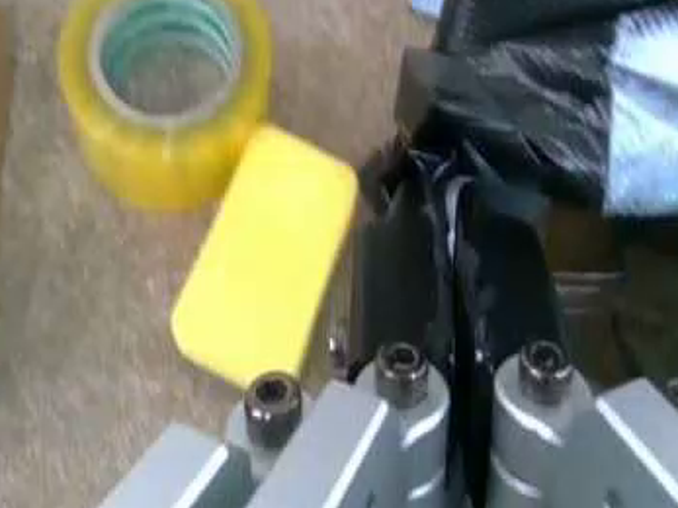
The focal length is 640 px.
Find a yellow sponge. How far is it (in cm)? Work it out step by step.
Pixel: (245, 313)
Opposite edges: (208, 235), (324, 287)
Size in pixels = sqrt((324 - 208)^2 + (287 - 235)^2) = 127 px
True size ≈ 6.7 cm
Depth = focal length * true size / size in pixels = 640 * 6.7 / 127 = 33.8 cm
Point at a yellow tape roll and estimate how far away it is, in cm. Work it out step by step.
Pixel: (161, 159)
Opposite edges: (61, 81), (268, 81)
Size in pixels = 268 - 61 = 207 px
True size ≈ 11.6 cm
Depth = focal length * true size / size in pixels = 640 * 11.6 / 207 = 35.9 cm
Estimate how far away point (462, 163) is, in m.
0.126
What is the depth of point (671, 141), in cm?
11.7
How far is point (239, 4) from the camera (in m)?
0.398
